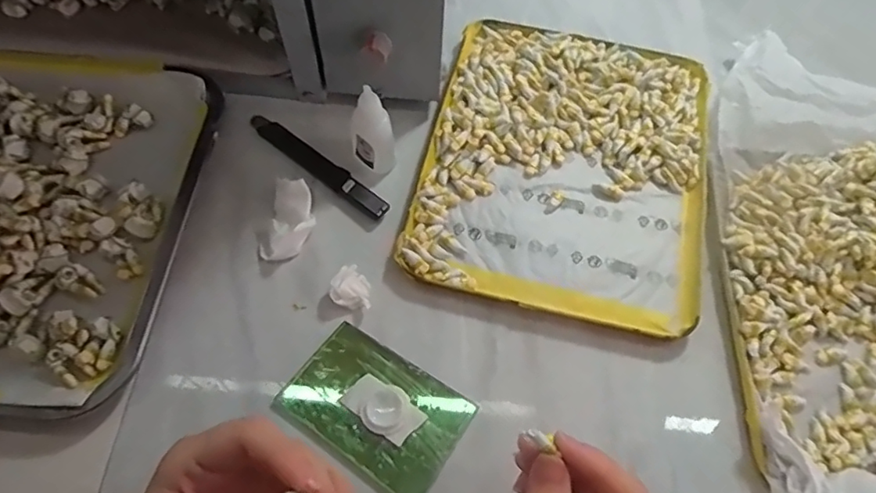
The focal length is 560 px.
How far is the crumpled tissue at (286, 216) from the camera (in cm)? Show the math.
Endpoints: (303, 178), (272, 261)
True size ≈ 6.1 cm
Size in pixels = √((303 - 272)² + (261 - 178)²) = 89 px
Distance = focal length × true size / size in pixels = 560 × 6.1 / 89 = 38.4 cm
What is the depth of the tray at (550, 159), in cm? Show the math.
Endpoints: (426, 148), (706, 213)
True size ≈ 21.3 cm
Size in pixels = √((706 - 426)² + (213 - 148)²) = 287 px
Distance = focal length × true size / size in pixels = 560 × 21.3 / 287 = 41.6 cm
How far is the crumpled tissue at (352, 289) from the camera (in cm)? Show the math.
Endpoints: (352, 264), (352, 309)
True size ≈ 3.0 cm
Size in pixels = 309 - 264 = 45 px
Distance = focal length × true size / size in pixels = 560 × 3.0 / 45 = 37.3 cm
